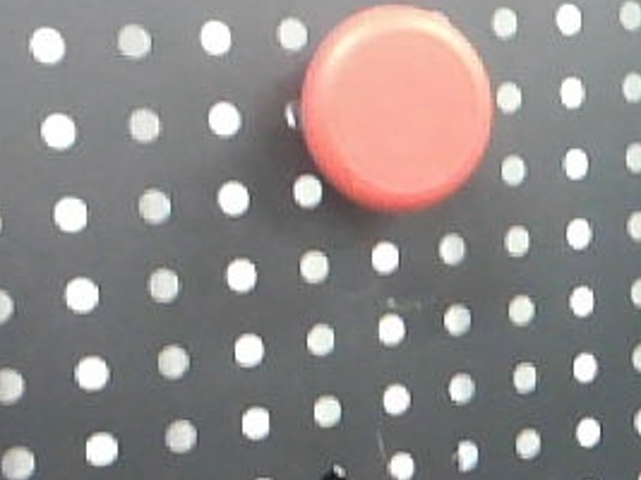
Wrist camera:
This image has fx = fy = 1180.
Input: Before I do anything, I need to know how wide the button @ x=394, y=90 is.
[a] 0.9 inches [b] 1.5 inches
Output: b
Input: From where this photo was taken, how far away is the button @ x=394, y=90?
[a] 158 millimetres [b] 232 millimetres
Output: b
